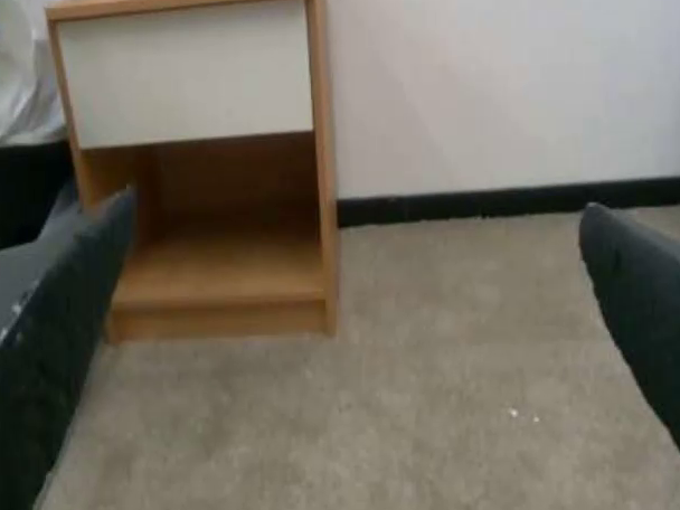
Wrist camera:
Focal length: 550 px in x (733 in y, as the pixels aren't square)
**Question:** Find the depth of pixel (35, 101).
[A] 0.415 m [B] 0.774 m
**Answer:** [B] 0.774 m

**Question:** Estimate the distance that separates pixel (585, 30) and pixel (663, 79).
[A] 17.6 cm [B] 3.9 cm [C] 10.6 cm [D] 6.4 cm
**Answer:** [A] 17.6 cm

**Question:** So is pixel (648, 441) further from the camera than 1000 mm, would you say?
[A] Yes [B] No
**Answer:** [B] No

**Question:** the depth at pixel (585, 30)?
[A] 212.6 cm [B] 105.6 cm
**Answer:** [B] 105.6 cm

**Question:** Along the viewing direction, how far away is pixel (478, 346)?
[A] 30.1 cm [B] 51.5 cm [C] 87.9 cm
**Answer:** [C] 87.9 cm

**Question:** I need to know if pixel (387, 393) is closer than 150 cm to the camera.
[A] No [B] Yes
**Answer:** [B] Yes

